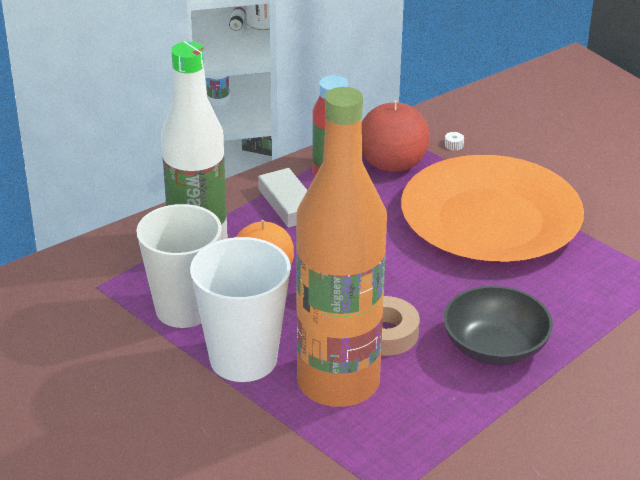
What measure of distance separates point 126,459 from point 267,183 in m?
0.401

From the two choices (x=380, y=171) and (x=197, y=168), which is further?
(x=380, y=171)

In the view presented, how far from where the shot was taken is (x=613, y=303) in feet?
4.644

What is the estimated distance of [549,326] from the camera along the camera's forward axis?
1339 millimetres

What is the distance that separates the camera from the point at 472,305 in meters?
1.384

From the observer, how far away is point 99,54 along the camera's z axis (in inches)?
98.86

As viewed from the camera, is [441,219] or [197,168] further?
[441,219]

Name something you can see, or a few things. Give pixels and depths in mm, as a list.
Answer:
- bottle [193, 139]: 1373 mm

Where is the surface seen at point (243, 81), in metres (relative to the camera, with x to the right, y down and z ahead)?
(-0.155, -0.322, 2.945)

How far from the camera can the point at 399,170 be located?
1573 mm

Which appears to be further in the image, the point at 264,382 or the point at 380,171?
the point at 380,171

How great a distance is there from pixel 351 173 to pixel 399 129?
0.383m

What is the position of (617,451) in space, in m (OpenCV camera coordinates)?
(0.258, 0.183, 1.256)

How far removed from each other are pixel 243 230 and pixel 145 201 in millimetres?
1277

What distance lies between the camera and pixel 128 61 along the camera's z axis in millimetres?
2499

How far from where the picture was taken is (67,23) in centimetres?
249.5

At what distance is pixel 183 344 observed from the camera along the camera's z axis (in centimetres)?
136.3

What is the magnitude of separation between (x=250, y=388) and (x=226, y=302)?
10.5 cm
